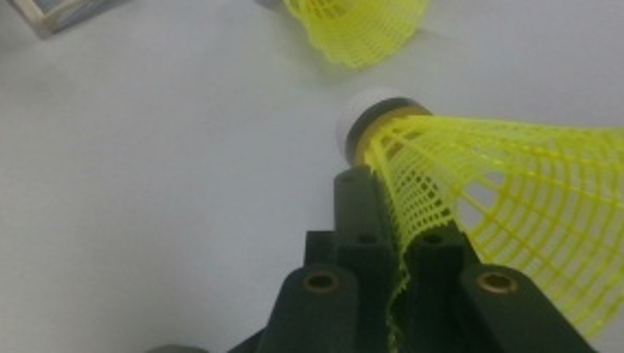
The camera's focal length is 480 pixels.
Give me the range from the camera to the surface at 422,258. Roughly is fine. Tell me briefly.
Close to 8 centimeters.
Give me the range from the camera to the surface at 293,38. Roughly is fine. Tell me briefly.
Close to 25 centimeters.
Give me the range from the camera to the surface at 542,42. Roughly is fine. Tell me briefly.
Close to 20 centimeters.
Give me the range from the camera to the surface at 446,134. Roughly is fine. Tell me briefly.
Close to 10 centimeters.
